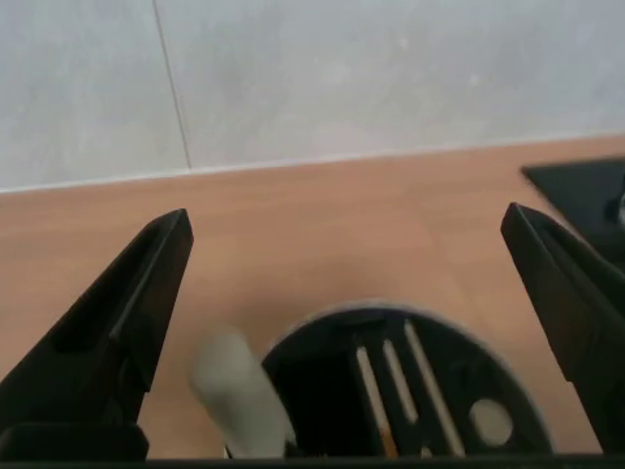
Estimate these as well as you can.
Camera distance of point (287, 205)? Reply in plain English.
Point (287, 205) sits about 59.4 centimetres away.
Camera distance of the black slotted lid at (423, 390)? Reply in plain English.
The black slotted lid at (423, 390) sits about 19.4 centimetres away.
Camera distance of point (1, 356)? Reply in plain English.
Point (1, 356) sits about 39.7 centimetres away.
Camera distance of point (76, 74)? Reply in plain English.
Point (76, 74) sits about 52.8 centimetres away.
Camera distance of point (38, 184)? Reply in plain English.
Point (38, 184) sits about 61.7 centimetres away.
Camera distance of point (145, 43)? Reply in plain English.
Point (145, 43) sits about 52.1 centimetres away.
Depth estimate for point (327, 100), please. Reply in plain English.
It's 62.9 centimetres away.
